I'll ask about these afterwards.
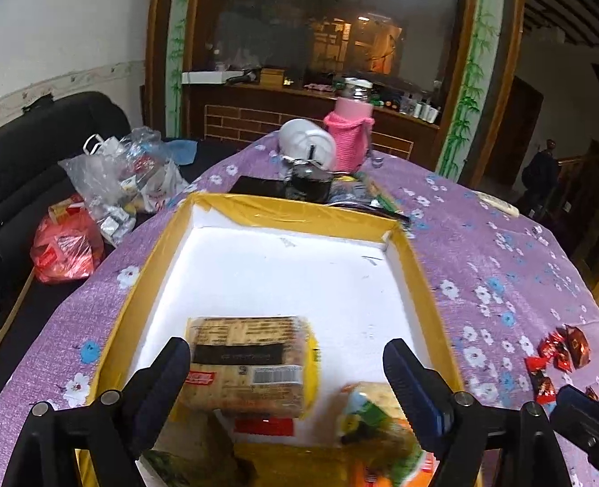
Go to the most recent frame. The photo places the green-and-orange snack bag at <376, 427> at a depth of 13 centimetres.
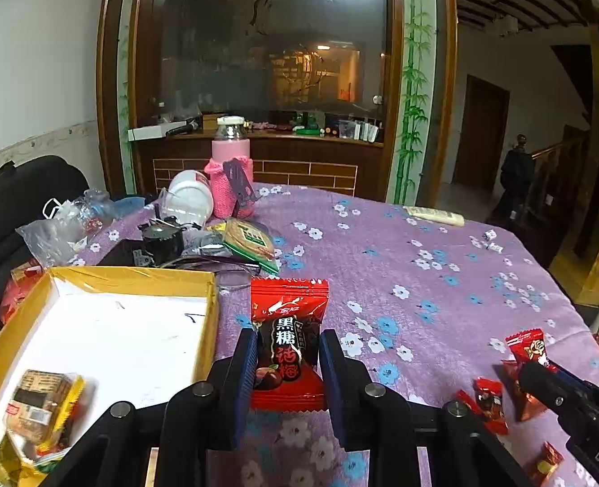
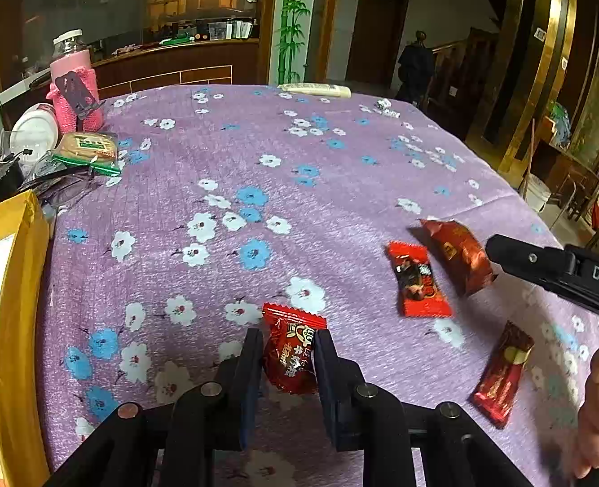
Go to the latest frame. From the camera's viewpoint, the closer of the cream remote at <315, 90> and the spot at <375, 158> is the spot at <375, 158>.
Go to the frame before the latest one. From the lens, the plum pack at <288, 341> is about 11 centimetres away.
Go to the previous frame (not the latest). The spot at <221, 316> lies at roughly 28 centimetres from the camera.
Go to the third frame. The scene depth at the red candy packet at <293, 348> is 11 centimetres.
